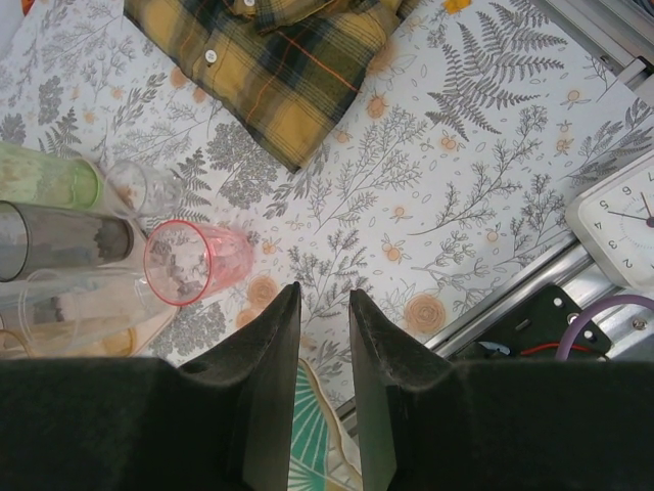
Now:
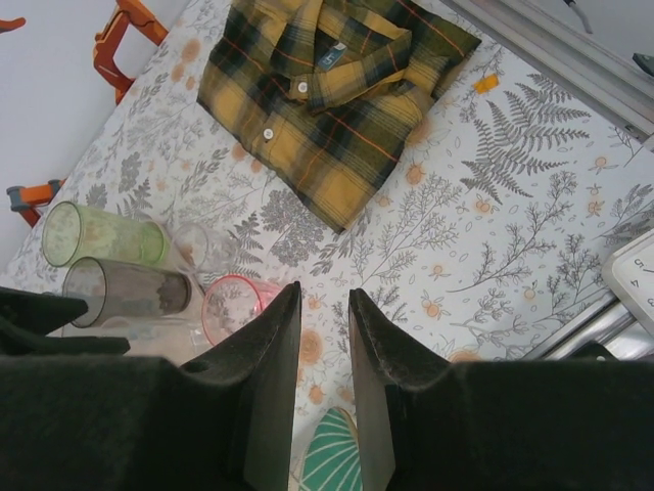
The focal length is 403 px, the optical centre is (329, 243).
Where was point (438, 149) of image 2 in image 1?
[403, 79]
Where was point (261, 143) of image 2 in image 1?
[203, 68]
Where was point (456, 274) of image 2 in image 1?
[418, 216]
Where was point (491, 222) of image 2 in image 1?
[456, 160]
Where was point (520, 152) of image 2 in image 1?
[491, 84]
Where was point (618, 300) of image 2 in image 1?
[579, 241]
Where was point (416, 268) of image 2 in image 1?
[377, 210]
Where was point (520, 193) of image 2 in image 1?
[488, 129]
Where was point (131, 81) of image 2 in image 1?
out of view
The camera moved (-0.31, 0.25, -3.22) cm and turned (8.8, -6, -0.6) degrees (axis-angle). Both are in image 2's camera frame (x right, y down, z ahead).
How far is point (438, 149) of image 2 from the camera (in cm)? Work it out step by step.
In image 1: (403, 79)
Lens distortion: small
Without the rotation = (403, 79) rotated by (-8.8, 6, 0.6) degrees = (444, 145)
Parallax in x = 444 - 438 = 6 px, too small to triangulate
Depth: about 43.4 cm
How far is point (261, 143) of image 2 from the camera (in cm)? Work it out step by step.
In image 1: (203, 68)
Lens distortion: small
Without the rotation = (203, 68) rotated by (-8.8, 6, 0.6) degrees = (255, 140)
Parallax in x = 255 - 261 = -6 px, too small to triangulate
Depth: about 50.4 cm
